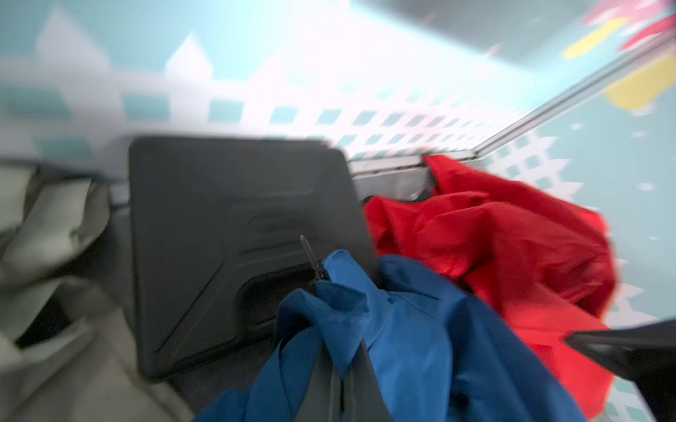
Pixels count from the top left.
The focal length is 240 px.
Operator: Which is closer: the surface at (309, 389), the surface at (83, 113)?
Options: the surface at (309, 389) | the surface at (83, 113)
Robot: the surface at (309, 389)
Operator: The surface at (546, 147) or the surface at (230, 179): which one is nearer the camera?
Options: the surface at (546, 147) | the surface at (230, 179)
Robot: the surface at (230, 179)
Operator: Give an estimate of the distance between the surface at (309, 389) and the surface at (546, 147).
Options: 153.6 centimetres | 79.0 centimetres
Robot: 79.0 centimetres
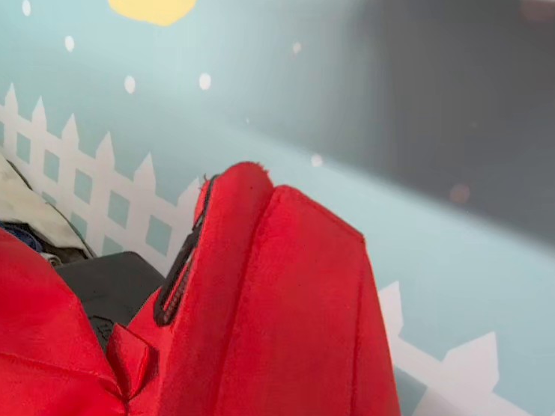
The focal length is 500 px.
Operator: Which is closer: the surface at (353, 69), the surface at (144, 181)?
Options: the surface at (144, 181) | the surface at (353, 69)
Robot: the surface at (353, 69)
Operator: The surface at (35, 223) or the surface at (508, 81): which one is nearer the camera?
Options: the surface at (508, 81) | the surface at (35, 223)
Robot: the surface at (508, 81)
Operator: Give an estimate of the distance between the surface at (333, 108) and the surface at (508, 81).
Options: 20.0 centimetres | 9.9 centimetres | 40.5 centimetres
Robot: 9.9 centimetres
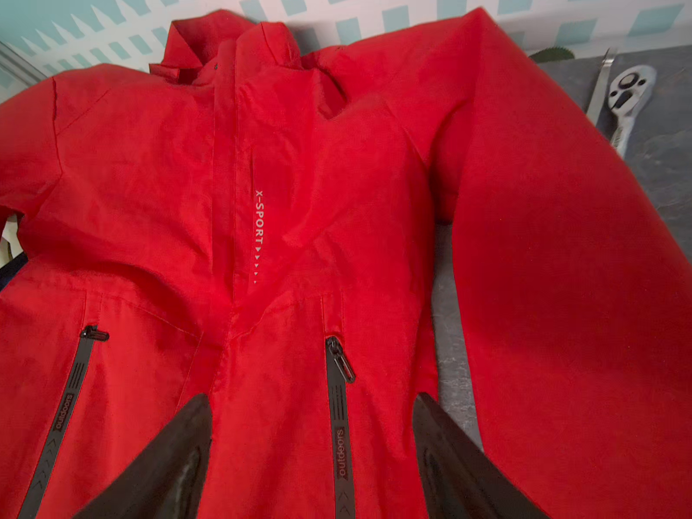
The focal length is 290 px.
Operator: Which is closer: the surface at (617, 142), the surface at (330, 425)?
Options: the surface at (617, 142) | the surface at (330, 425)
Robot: the surface at (330, 425)
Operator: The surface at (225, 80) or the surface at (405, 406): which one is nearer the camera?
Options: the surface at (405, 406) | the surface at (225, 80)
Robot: the surface at (405, 406)
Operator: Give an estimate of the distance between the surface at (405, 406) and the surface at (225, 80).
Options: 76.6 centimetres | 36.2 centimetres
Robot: 36.2 centimetres
